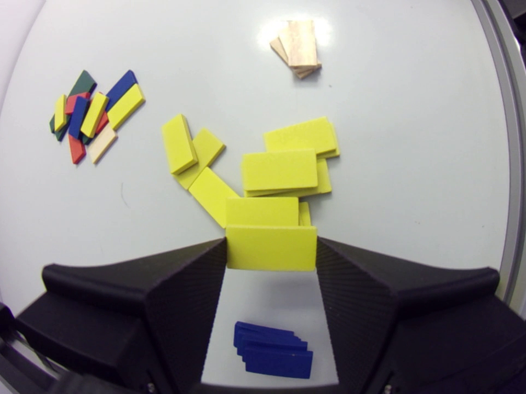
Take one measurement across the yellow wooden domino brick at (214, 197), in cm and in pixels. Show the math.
True span ≈ 2.2 cm
Endpoints: (204, 208), (227, 185)
Apparent span = √((227 − 204)² + (208 − 185)²) = 33 px
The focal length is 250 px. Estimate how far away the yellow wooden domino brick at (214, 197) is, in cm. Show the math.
Depth = focal length × true span / apparent span = 250 × 2.2 / 33 = 16.7 cm
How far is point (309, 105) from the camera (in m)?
0.160
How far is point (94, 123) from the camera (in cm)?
18.9
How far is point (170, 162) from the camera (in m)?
0.169
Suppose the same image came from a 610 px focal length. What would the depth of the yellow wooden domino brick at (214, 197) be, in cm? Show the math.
Depth = focal length × true span / apparent span = 610 × 2.2 / 33 = 40.7 cm
